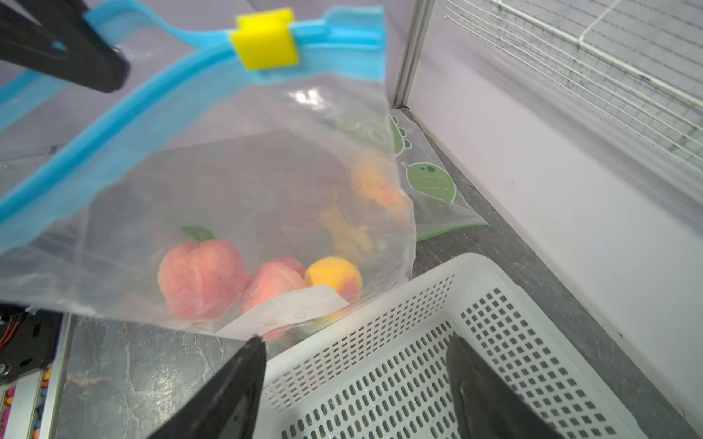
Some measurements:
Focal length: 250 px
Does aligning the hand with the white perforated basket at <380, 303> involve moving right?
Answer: yes
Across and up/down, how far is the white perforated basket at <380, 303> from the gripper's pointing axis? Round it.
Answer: right 0.03 m and down 0.12 m
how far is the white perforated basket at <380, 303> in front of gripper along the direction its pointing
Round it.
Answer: ~0.14 m
